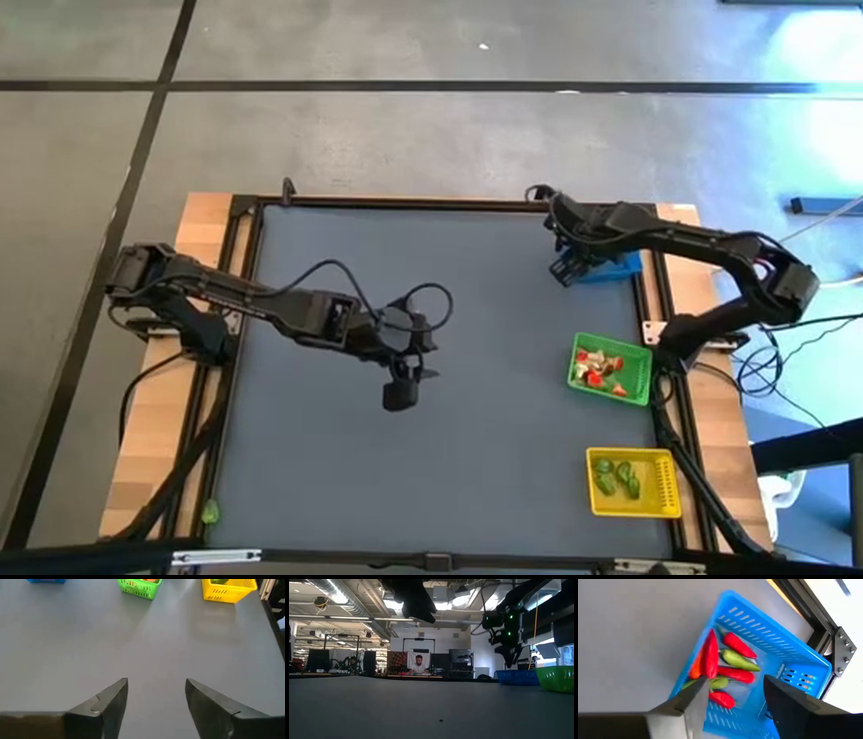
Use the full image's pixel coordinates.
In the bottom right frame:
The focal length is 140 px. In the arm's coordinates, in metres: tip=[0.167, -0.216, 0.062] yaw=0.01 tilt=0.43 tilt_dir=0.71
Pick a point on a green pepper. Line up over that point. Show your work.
Green pepper: at (738, 660)
Where the gripper would land: (716, 672)
Offset right in the picture ≈ 0.032 m
Offset up in the picture ≈ 0.012 m
Picture right, in the arm's axes = (cos(yaw), sin(yaw)) = (cos(0.01), sin(0.01)) = (1.000, 0.010)
Picture up, in the arm's axes = (-sin(yaw), cos(yaw)) = (-0.010, 1.000)
Move = offset right × picture right + offset up × picture up = 0.032 × (1.000, 0.010) + 0.012 × (-0.010, 1.000) = (0.032, 0.012) m
New position = tip + move = (0.167, -0.216) + (0.032, 0.012) = (0.199, -0.204) m
Distance to move = √(0.032² + 0.012²) = 0.034 m
Already lined up (within 0.02 m)? 0.034 ≥ 0.02, so no
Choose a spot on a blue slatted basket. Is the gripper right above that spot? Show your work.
Blue slatted basket: at (780, 637)
Where the gripper would land: (716, 672)
Offset right in the picture ≈ 0.060 m
Offset up in the picture ≈ 0.037 m
Picture right, in the arm's axes = (cos(yaw), sin(yaw)) = (cos(0.01), sin(0.01)) = (1.000, 0.010)
Picture up, in the arm's axes = (-sin(yaw), cos(yaw)) = (-0.010, 1.000)
Move = offset right × picture right + offset up × picture up = 0.060 × (1.000, 0.010) + 0.037 × (-0.010, 1.000) = (0.060, 0.038) m
New position = tip + move = (0.167, -0.216) + (0.060, 0.038) = (0.227, -0.178) m
Distance to move = √(0.060² + 0.038²) = 0.071 m
Lined up (within 0.02 m)? 0.071 ≥ 0.02, so no
